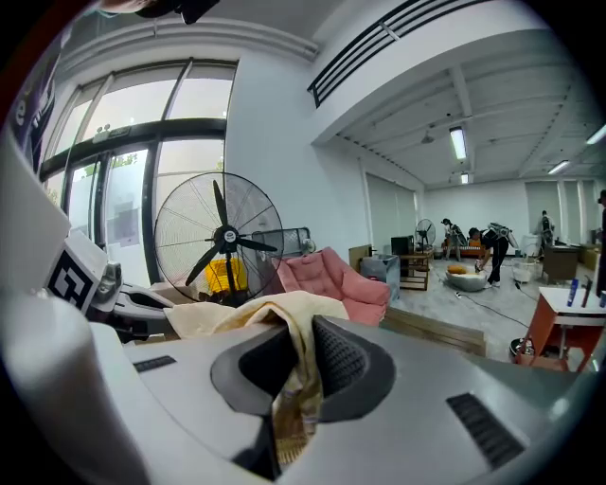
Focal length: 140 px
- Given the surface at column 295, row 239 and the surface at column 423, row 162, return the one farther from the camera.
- The surface at column 423, row 162
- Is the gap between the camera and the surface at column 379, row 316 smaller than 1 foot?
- No
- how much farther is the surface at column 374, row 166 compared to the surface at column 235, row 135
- Approximately 4.9 feet
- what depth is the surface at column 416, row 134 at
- Approximately 5.9 feet
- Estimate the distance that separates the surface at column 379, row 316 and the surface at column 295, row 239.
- Approximately 3.7 feet
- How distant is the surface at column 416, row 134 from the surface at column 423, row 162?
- Approximately 5.2 feet
